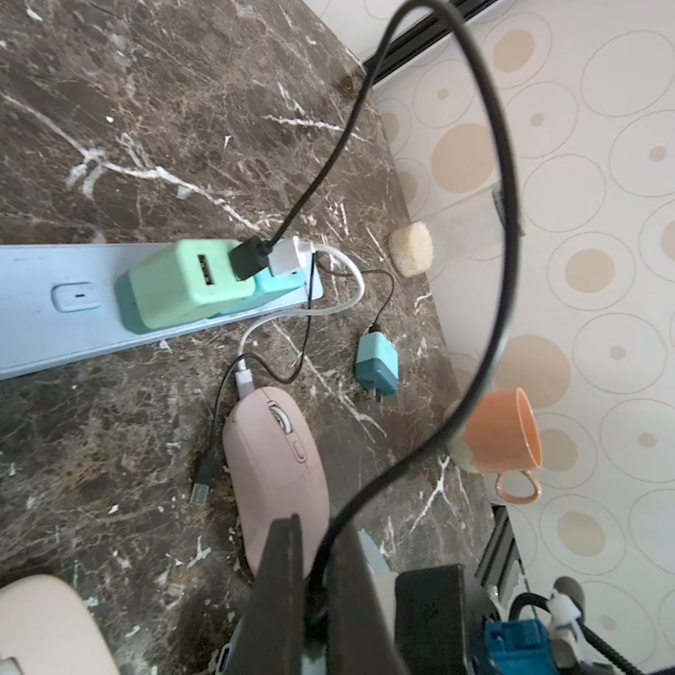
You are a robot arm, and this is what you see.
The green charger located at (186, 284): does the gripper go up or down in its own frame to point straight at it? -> up
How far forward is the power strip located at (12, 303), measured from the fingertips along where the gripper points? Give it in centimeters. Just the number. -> 7.1
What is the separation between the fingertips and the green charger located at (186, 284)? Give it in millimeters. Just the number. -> 98
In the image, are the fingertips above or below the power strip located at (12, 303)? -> Below.
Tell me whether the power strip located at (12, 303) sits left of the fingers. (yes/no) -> Yes.
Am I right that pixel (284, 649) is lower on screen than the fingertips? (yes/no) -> Yes.
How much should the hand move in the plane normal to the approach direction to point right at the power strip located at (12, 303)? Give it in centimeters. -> 10.7 left, then 2.2 up
